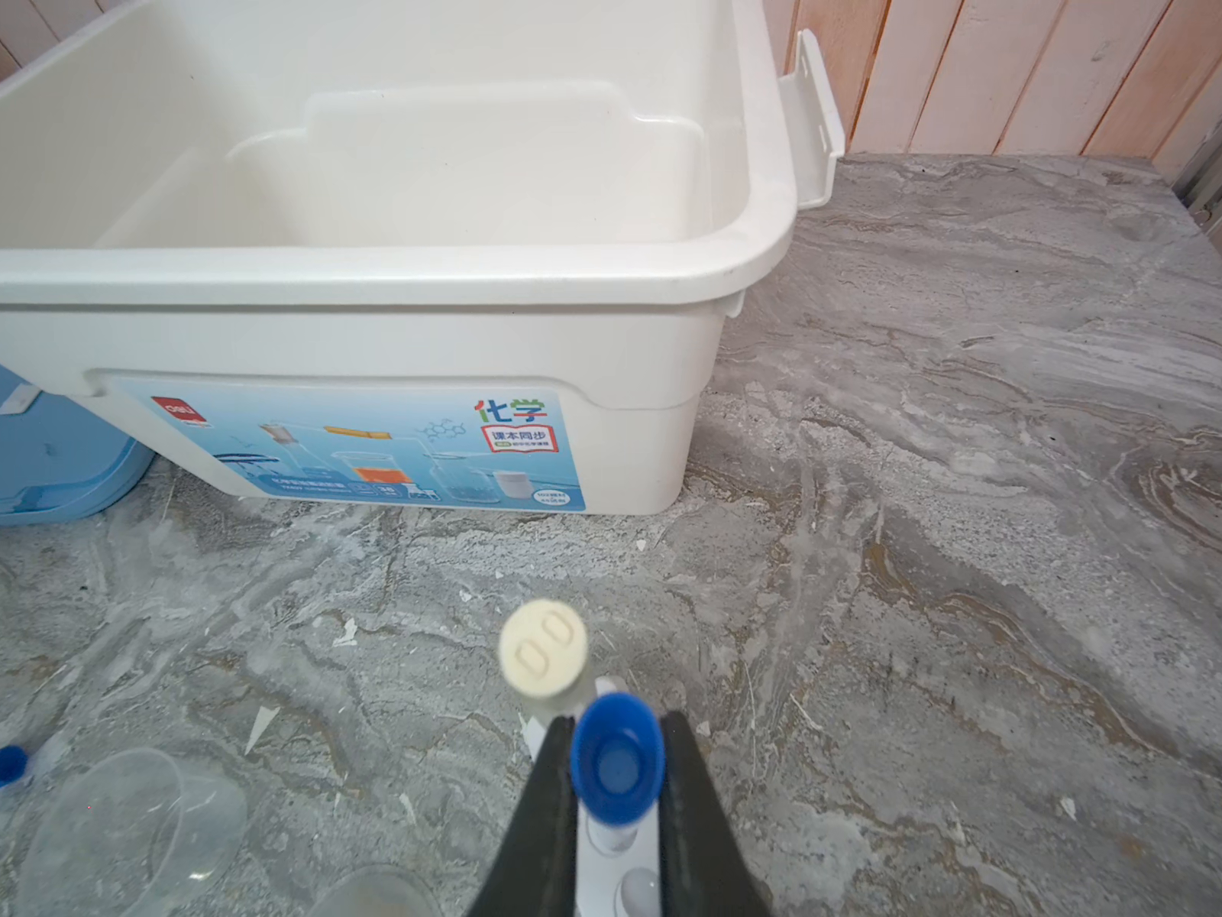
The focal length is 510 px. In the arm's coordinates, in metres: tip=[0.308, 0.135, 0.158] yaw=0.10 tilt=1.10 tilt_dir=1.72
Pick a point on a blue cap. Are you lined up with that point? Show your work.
Blue cap: at (616, 756)
Spot straight below the gripper: (643, 800)
Error right in the image ~ 0.003 m
Error up in the image ~ -0.004 m
Image right, in the arm's axes = (cos(yaw), sin(yaw)) = (cos(0.10), sin(0.10)) = (0.995, 0.100)
Image up, in the arm's axes = (-sin(yaw), cos(yaw)) = (-0.100, 0.995)
Move = error right * image right + error up * image up = 0.003 * (0.995, 0.100) + (-0.004) * (-0.100, 0.995) = (0.003, -0.004) m
Goal = tip + move = (0.308, 0.135) + (0.003, -0.004) = (0.311, 0.131) m
Length of the move = sqrt(0.003**2 + (-0.004)**2) = 0.005 m
Lined up (within 0.02 m)? 0.005 < 0.02, so yes
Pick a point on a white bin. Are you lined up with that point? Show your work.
White bin: at (240, 183)
Spot straight below the gripper: (643, 800)
Error right in the image ~ -0.235 m
Error up in the image ~ 0.301 m
Image right, in the arm's axes = (cos(yaw), sin(yaw)) = (cos(0.10), sin(0.10)) = (0.995, 0.100)
Image up, in the arm's axes = (-sin(yaw), cos(yaw)) = (-0.100, 0.995)
Move = error right * image right + error up * image up = -0.235 * (0.995, 0.100) + 0.301 * (-0.100, 0.995) = (-0.264, 0.276) m
Goal = tip + move = (0.308, 0.135) + (-0.264, 0.276) = (0.044, 0.411) m
Length of the move = sqrt((-0.264)**2 + 0.276**2) = 0.382 m
Lined up (within 0.02 m)? 0.382 >= 0.02, so no
